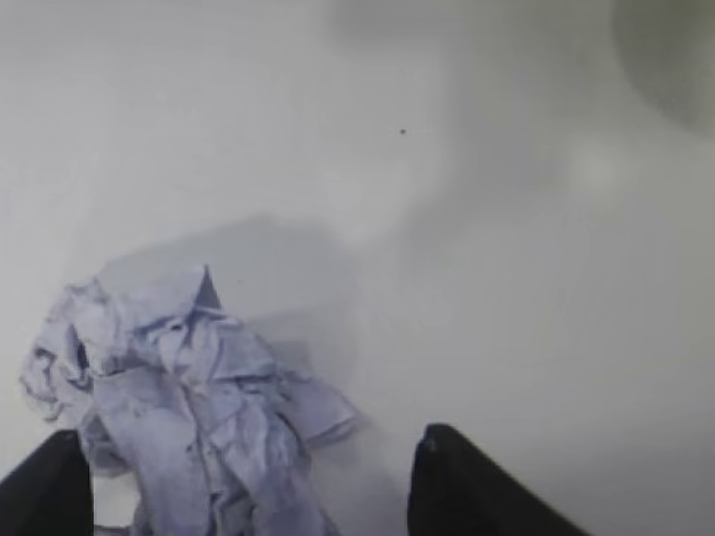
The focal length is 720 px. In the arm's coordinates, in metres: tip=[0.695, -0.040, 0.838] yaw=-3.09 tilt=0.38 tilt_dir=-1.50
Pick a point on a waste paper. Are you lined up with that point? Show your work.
Waste paper: pixel (194, 464)
Going straight down, the gripper lands at: (244, 448)
Error right in the image ≈ -0.008 m
Error up in the image ≈ -0.002 m
Image right, in the arm's axes = (cos(yaw), sin(yaw)) = (cos(-3.09), sin(-3.09)) = (-0.999, -0.052)
Image up, in the arm's axes = (-sin(yaw), cos(yaw)) = (0.052, -0.999)
Move = error right × image right + error up × image up = -0.008 × (-0.999, -0.052) + (-0.002) × (0.052, -0.999) = (0.008, 0.002) m
New position = tip + move = (0.695, -0.040) + (0.008, 0.002) = (0.703, -0.038) m
Distance to move = √(0.008² + 0.002²) = 0.008 m
Lined up (within 0.02 m)? 0.008 < 0.02, so yes
